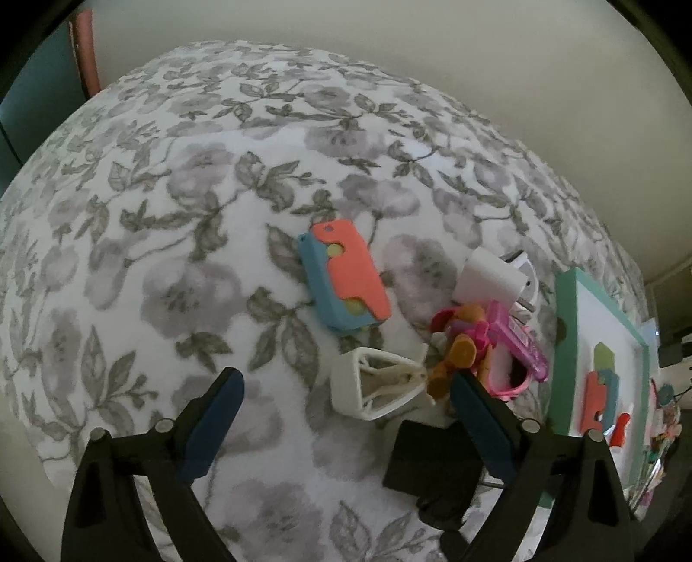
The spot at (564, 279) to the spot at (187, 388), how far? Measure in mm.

around 336 millimetres

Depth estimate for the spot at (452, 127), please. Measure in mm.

around 285 millimetres

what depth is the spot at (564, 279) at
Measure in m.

around 0.205 metres

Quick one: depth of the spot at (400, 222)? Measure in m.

around 0.201 metres

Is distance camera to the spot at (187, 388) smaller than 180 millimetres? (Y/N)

Y

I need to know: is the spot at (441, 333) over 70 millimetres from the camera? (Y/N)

Y

